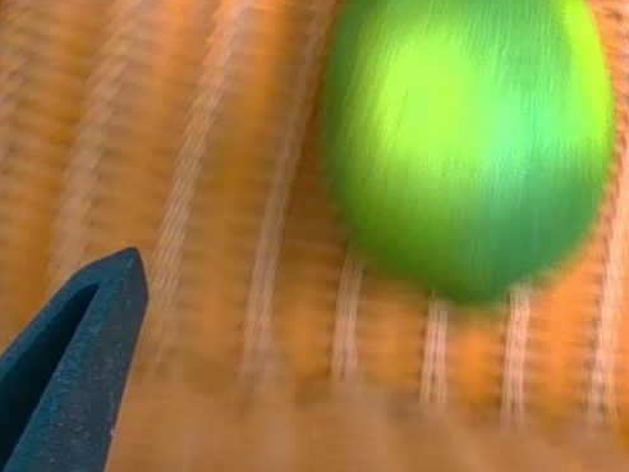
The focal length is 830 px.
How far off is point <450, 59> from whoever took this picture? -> It's 176 mm away.
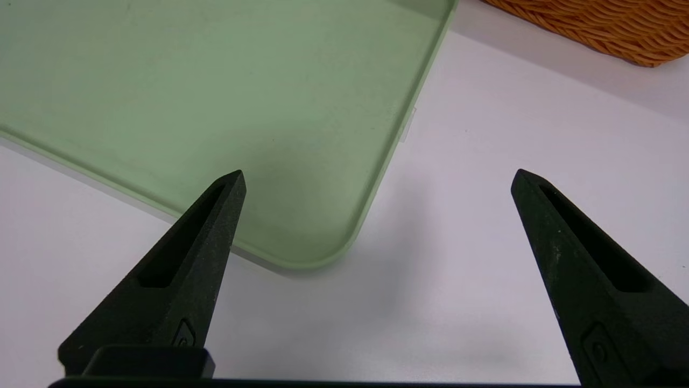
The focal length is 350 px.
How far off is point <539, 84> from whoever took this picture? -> It's 265 mm away.
